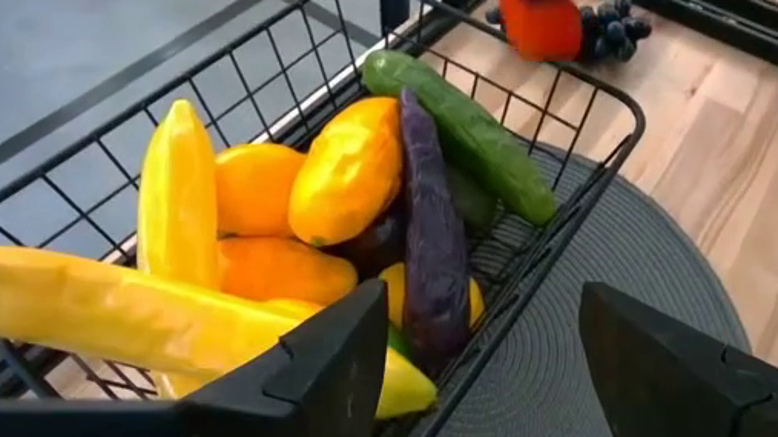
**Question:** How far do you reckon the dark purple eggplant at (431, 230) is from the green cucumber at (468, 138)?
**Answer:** Approximately 7.6 cm.

